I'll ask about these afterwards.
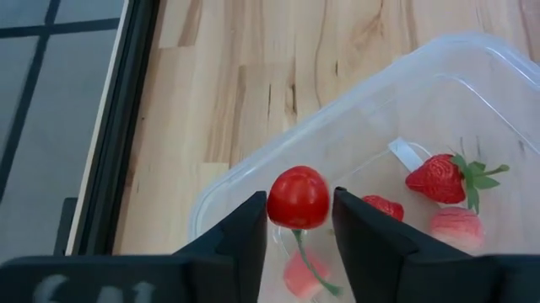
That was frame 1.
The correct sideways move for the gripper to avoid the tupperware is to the left.
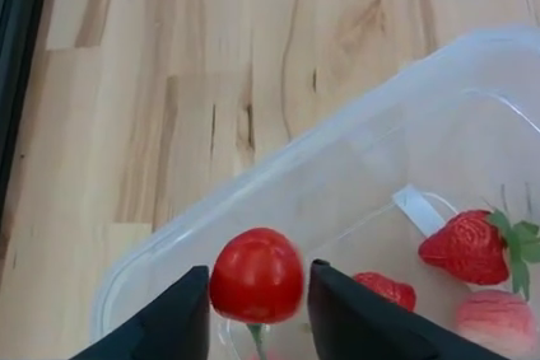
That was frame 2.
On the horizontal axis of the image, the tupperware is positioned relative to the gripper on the right.
